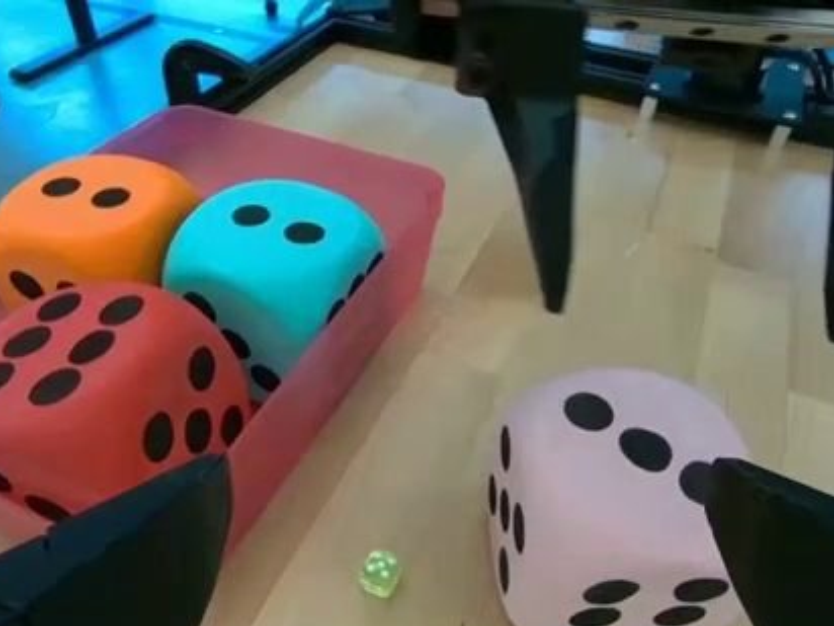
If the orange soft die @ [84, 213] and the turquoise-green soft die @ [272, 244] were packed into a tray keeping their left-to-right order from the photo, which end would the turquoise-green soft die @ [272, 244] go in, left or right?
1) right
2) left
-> 1
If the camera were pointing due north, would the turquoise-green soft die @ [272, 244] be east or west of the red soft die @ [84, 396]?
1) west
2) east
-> 2
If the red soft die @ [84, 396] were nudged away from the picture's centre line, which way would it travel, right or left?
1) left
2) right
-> 1
